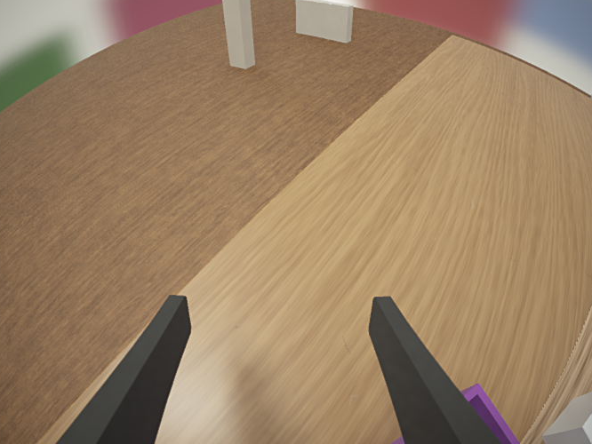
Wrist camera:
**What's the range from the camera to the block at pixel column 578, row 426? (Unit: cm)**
7.9 cm.

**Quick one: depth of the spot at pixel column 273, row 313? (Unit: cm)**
It's 15.4 cm away.

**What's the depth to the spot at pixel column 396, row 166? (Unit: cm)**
It's roughly 22.5 cm from the lens.

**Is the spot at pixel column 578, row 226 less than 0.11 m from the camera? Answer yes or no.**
no

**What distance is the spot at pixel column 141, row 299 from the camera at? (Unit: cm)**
About 107.2 cm.

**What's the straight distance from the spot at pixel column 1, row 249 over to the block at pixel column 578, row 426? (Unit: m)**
2.054 m or so.

